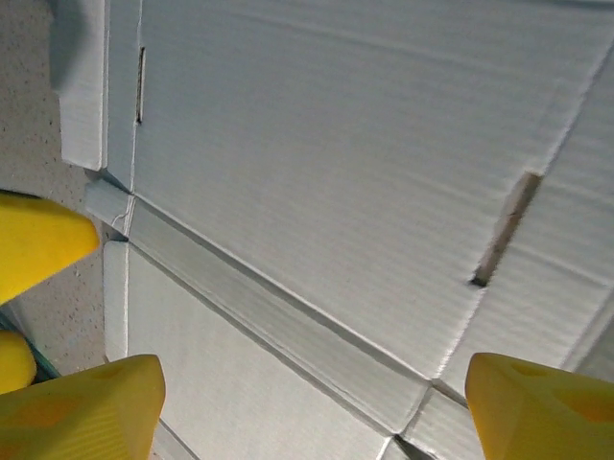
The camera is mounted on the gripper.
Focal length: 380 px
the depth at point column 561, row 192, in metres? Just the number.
0.109
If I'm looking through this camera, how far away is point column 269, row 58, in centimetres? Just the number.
15.6
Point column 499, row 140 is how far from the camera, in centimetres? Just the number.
11.5
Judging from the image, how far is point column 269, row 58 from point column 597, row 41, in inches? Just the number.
4.4
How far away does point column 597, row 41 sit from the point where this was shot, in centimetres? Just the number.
9.8
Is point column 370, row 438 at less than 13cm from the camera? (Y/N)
N.
